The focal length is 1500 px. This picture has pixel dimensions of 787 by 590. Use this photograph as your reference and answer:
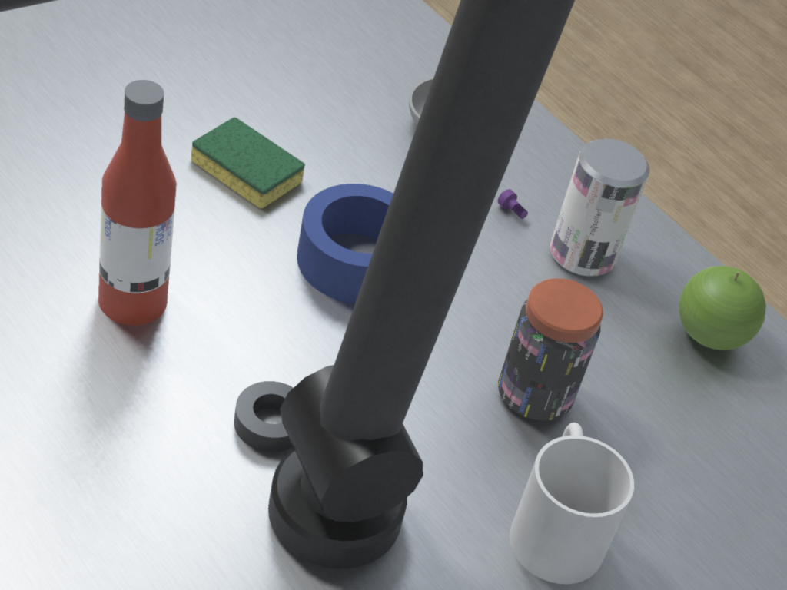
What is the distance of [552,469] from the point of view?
3.891ft

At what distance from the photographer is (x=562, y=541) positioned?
3.729ft

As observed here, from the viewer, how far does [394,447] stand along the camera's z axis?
107.3 cm

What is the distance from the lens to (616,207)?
1.36 metres

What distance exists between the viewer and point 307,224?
52.92 inches

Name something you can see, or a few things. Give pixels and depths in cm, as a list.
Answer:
- bottle (137, 213): 119.9 cm
- bolt (512, 203): 146.4 cm

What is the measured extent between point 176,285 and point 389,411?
0.35 metres

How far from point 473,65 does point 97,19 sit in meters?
0.82

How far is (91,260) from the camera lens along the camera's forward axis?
1.34 meters

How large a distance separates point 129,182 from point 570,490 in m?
0.43

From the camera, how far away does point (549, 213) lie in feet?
4.87

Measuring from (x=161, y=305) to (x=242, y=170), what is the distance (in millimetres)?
185

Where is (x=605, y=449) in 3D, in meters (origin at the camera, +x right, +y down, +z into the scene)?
(0.164, 0.120, 1.162)

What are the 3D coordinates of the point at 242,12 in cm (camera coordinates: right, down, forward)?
(-16.5, -30.9, 163.6)

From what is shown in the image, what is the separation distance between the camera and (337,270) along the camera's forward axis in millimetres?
1327

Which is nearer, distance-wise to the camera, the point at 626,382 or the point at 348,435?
the point at 348,435

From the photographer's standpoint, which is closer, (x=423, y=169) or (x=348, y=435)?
(x=423, y=169)

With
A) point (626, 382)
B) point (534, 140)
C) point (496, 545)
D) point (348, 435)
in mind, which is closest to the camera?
point (348, 435)
